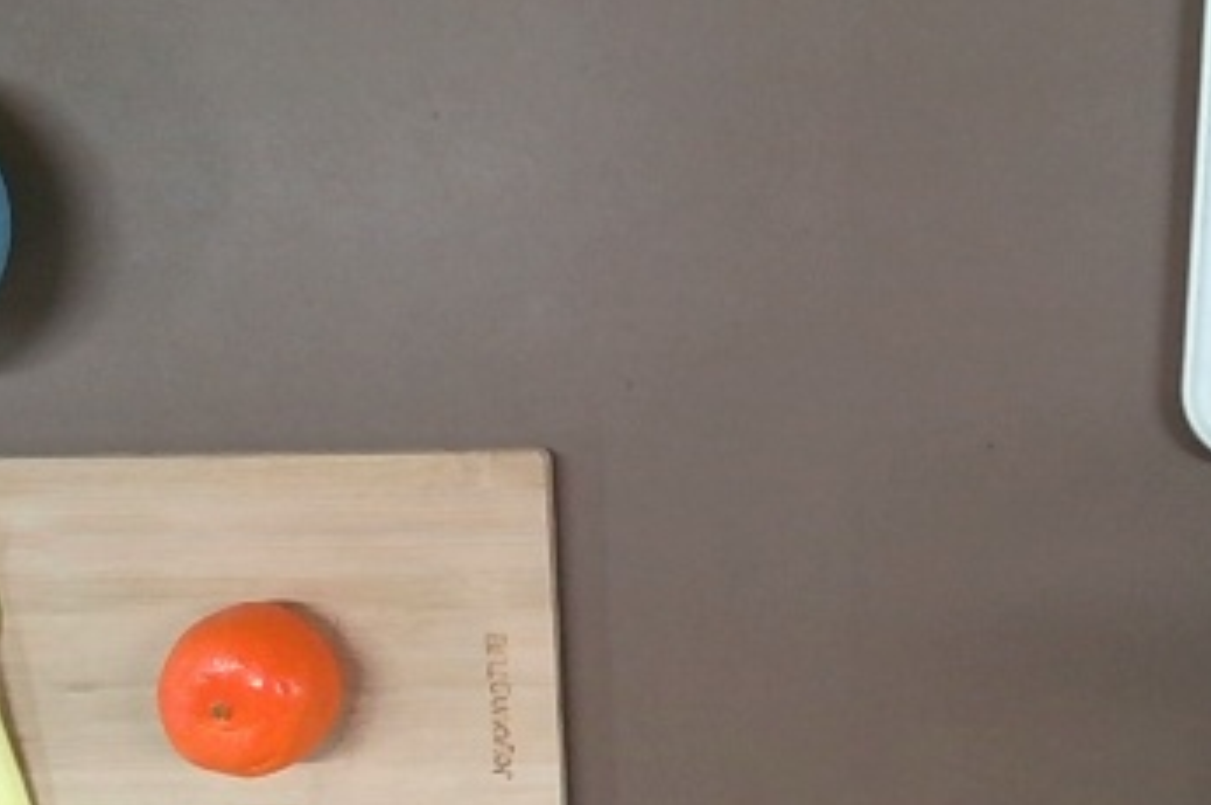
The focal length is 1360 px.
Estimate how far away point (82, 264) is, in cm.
61.3
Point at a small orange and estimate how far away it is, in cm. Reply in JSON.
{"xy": [257, 670], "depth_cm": 57.4}
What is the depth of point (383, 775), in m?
0.636
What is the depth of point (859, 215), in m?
0.609
